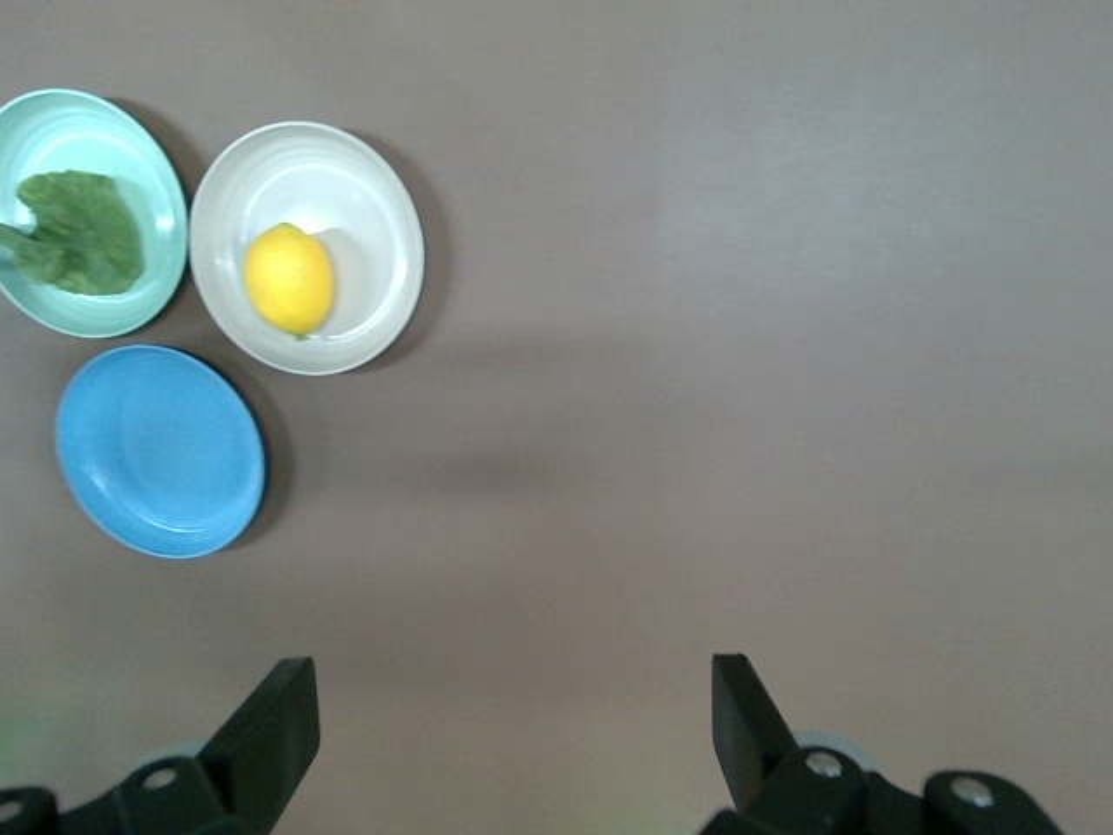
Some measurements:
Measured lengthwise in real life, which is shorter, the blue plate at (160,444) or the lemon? the lemon
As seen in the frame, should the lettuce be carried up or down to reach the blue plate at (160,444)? down
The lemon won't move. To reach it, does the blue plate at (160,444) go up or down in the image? up
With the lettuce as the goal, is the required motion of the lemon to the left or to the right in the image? left
